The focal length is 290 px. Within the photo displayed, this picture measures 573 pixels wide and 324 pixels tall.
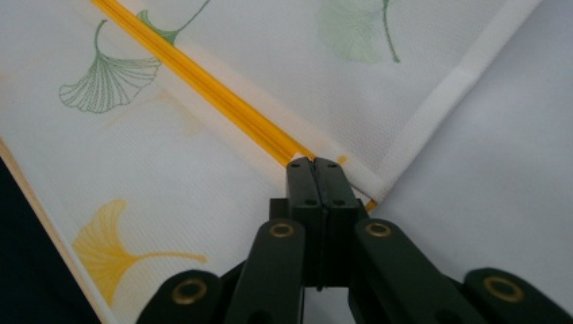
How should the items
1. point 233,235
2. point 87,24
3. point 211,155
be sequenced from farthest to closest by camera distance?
point 87,24
point 211,155
point 233,235

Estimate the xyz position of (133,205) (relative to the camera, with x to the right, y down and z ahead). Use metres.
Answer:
(-0.072, 0.021, 0.138)

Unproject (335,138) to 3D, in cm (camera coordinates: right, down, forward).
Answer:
(2.1, -1.0, 12.3)

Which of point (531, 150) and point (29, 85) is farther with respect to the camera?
point (29, 85)

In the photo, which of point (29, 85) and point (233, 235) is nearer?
point (233, 235)

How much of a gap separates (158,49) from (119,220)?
9.8cm

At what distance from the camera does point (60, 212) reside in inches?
5.62

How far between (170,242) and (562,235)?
0.515 ft

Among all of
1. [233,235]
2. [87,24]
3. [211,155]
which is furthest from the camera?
[87,24]

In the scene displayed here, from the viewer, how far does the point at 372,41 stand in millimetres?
138

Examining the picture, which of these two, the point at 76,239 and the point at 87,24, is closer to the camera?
the point at 76,239

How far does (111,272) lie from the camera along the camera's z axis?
0.13 metres

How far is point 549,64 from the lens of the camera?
130 millimetres

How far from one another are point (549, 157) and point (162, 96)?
181mm

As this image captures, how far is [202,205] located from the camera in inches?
5.32

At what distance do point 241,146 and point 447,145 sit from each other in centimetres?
9.2

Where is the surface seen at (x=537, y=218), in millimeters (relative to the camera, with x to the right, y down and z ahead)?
(97, 22, 113)

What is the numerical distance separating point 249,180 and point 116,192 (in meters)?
0.07

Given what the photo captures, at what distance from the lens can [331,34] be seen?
0.14 meters

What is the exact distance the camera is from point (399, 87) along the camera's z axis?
5.20 inches

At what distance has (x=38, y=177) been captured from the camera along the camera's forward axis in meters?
0.15

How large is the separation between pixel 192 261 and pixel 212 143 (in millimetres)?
56

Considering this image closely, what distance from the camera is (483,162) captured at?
0.401 feet
